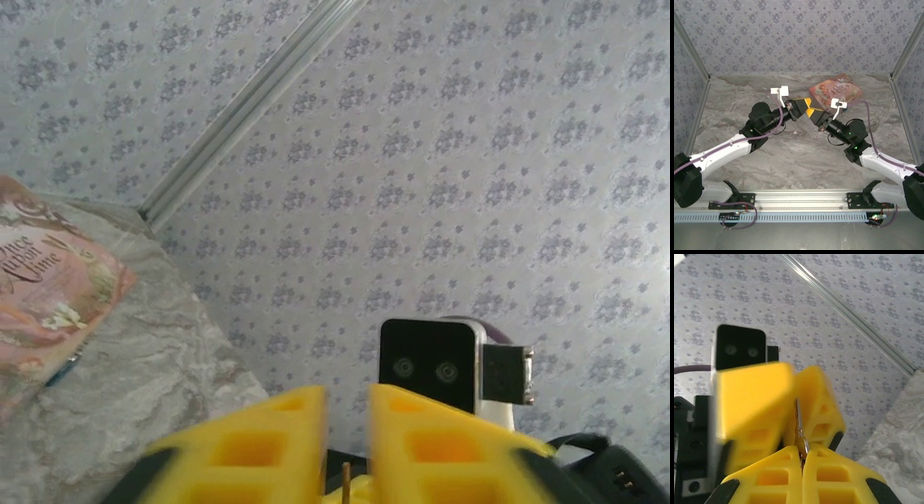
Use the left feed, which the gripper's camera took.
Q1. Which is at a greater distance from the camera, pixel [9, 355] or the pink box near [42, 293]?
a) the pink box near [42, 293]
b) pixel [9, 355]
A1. a) the pink box near [42, 293]

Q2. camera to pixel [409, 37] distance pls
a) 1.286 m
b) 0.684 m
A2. b) 0.684 m

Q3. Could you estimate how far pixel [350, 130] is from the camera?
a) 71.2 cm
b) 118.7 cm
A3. a) 71.2 cm

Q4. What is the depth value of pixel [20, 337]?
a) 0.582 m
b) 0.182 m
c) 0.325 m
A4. c) 0.325 m

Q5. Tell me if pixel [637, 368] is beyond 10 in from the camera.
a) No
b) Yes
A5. b) Yes

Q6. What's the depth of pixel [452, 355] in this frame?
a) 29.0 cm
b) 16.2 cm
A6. b) 16.2 cm

